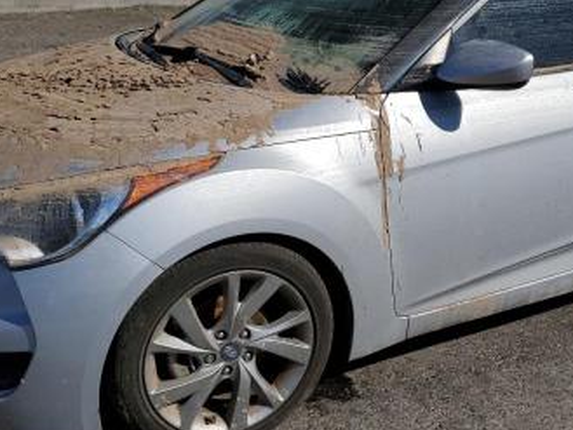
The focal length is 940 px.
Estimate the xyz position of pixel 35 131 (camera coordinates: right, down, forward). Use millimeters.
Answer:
(-769, -258, 2943)

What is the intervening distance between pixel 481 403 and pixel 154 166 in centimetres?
144

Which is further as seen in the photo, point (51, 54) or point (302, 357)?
point (51, 54)

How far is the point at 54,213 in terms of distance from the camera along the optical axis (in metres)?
2.61

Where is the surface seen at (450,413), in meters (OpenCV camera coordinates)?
(0.56, 0.68, 3.21)

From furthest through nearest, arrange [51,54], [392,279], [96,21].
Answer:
[96,21], [51,54], [392,279]

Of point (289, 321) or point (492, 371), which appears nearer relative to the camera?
point (289, 321)

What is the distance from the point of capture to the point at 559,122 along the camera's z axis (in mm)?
3362

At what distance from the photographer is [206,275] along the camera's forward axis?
2747 millimetres

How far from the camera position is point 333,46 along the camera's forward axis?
3.37 m

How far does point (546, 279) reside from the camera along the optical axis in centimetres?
354

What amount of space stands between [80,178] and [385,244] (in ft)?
3.28

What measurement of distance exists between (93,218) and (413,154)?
1066 millimetres

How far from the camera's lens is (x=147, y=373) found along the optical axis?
2.76 m

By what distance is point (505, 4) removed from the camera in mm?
3342

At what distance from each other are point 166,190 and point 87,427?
0.72m

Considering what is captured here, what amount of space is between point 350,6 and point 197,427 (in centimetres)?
165

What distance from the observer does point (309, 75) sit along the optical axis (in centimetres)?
324

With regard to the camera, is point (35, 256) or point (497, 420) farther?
point (497, 420)

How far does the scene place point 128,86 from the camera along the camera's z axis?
10.8 ft

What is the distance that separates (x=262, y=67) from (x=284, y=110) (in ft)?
1.41

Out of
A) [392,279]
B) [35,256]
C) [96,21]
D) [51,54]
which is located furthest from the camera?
[96,21]

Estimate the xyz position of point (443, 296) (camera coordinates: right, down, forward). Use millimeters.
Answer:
(552, 288, 3289)
